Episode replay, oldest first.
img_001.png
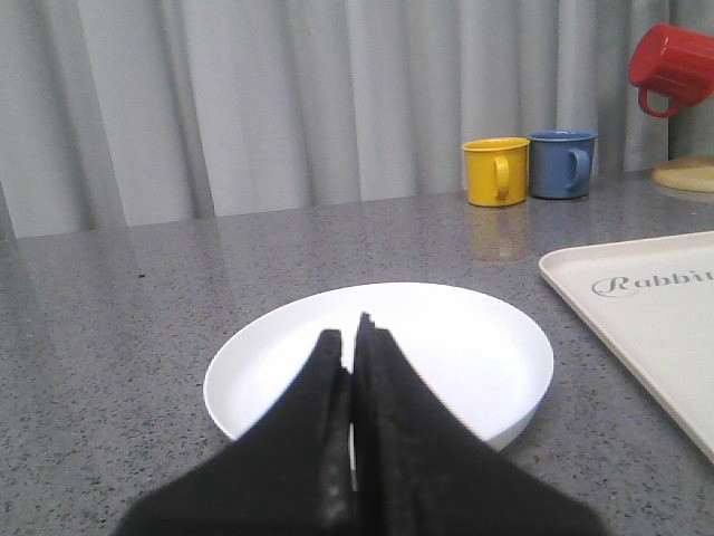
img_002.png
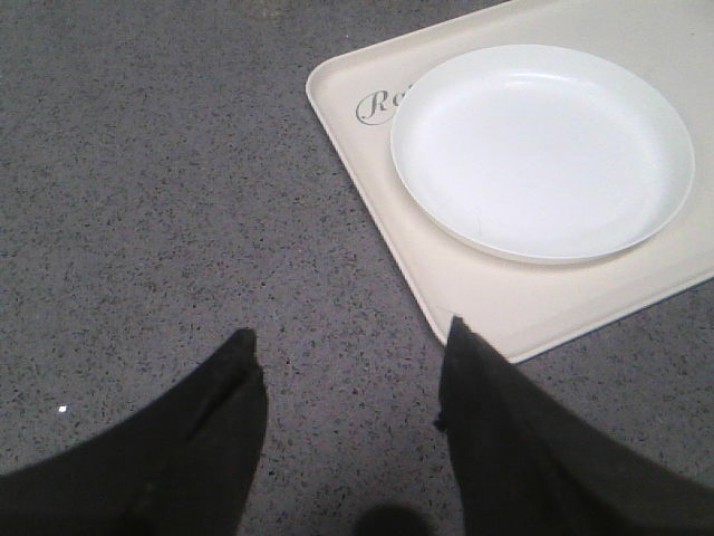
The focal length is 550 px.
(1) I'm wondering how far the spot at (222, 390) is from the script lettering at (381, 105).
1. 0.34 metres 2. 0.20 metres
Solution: 1. 0.34 metres
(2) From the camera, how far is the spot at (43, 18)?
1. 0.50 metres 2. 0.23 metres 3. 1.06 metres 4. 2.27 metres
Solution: 1. 0.50 metres
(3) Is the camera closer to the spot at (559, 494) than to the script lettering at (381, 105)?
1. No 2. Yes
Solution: 2. Yes
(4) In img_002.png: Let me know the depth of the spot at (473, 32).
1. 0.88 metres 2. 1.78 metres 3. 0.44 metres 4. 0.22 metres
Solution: 3. 0.44 metres
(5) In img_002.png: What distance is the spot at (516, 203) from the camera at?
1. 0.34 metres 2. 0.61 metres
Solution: 1. 0.34 metres
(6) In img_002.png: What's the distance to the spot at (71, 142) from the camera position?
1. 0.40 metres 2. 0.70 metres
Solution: 1. 0.40 metres
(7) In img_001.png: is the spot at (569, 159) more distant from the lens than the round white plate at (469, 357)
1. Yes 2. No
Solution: 1. Yes
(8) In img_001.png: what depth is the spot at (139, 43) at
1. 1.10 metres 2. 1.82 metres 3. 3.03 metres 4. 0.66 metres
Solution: 4. 0.66 metres
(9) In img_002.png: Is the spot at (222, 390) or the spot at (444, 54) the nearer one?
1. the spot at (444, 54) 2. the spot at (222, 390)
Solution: 2. the spot at (222, 390)
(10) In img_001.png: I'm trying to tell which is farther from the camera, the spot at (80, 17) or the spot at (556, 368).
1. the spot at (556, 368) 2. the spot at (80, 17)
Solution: 2. the spot at (80, 17)
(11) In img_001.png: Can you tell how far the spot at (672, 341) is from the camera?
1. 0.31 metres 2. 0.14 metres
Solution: 1. 0.31 metres
